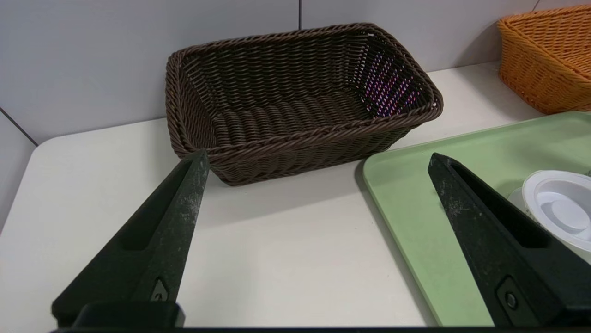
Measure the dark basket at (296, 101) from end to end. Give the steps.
True size ≈ 29.9 cm
Edges: (168, 124), (427, 75)
Apparent size = √((427 - 168)² + (124 - 75)²) = 264 px
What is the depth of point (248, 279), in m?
0.306
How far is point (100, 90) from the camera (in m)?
0.409
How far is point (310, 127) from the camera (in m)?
0.431
